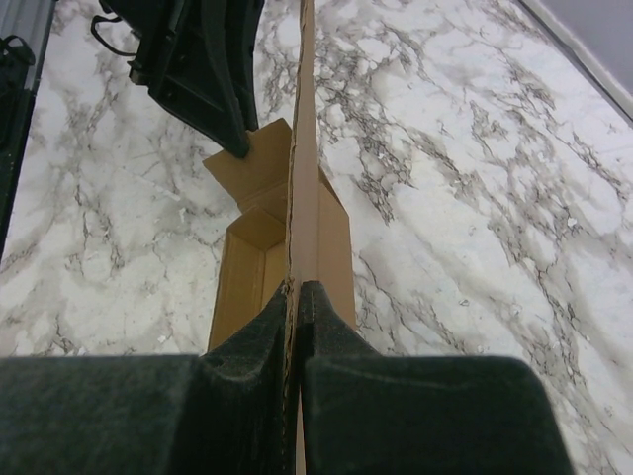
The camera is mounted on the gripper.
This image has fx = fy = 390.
[INFO] far object point (384, 50) vs point (588, 206): Point (384, 50).
[INFO] point (178, 294) z distance from camera: 352 mm.
[INFO] point (370, 258) depth (from camera): 369 mm.
[INFO] range to point (509, 167): 425 mm.
[INFO] camera distance difference point (5, 98) vs point (42, 222): 84 mm.
